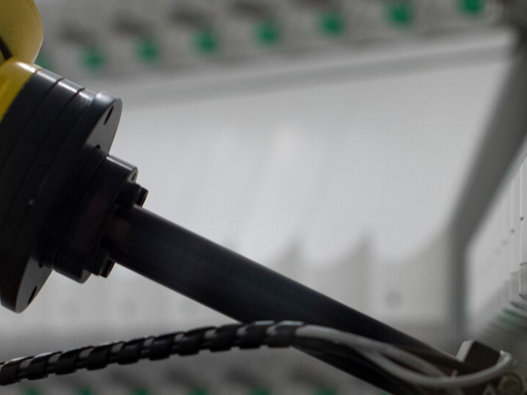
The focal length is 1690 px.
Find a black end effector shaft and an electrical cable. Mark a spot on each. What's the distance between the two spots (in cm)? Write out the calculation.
Black end effector shaft: at (225, 279), depth ≈ 57.3 cm
Electrical cable: at (165, 347), depth ≈ 55.5 cm
Offset in the image plane ≈ 3.0 cm
Depth offset = 57.3 - 55.5 = 1.8 cm
Distance = sqrt(offset in the image plane^2 + depth offset^2) = sqrt(3.0^2 + 1.8^2) = 3.5 cm
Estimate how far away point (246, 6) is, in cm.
125.9
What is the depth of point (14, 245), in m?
0.56
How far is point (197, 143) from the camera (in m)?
1.29
